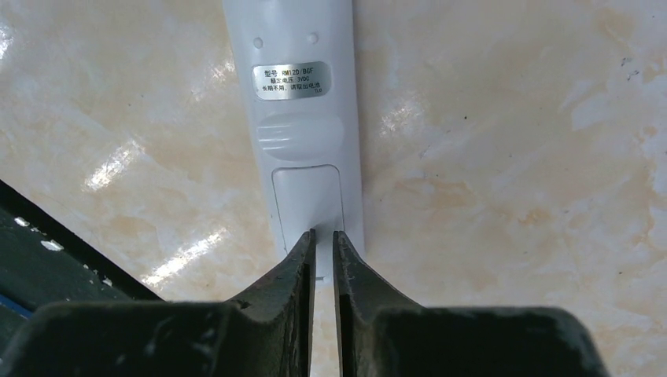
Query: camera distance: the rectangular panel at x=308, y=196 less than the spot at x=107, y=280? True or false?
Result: True.
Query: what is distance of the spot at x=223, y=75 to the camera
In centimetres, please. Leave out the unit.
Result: 14.0
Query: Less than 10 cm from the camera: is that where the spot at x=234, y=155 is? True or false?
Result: False.
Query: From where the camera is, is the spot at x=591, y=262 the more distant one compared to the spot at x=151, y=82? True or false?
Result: True.
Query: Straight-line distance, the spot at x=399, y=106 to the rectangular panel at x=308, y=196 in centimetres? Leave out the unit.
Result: 5.5
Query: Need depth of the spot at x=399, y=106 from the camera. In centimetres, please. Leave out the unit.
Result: 14.5
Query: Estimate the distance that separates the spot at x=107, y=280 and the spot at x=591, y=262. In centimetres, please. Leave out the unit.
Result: 27.9
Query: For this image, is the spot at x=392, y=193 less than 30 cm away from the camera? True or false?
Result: True.
